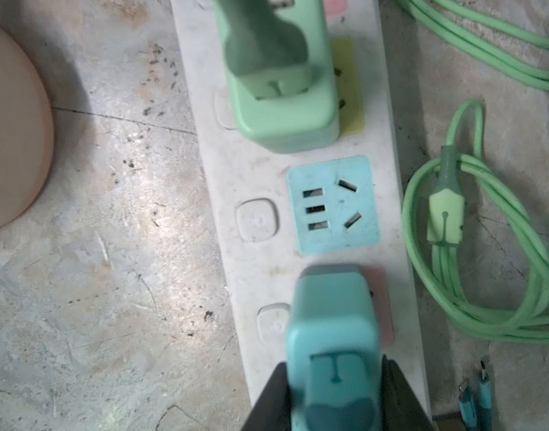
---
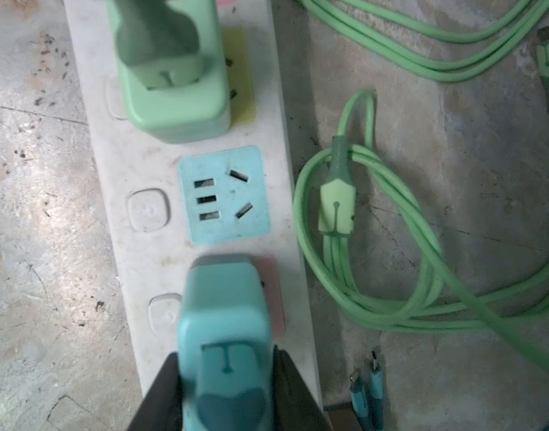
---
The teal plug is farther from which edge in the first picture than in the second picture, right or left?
Left
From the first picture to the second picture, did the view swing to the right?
Yes
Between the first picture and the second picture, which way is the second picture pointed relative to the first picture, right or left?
Right
